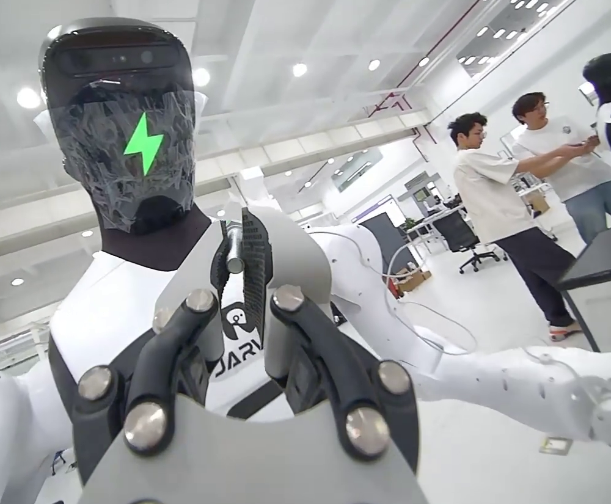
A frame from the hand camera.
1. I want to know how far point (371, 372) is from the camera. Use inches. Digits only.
3.1
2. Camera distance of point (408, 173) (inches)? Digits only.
247.1
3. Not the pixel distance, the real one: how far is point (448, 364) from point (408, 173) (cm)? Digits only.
630.8
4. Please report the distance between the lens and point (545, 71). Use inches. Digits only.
191.0
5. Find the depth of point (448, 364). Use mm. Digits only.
511
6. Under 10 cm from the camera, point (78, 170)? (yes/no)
no
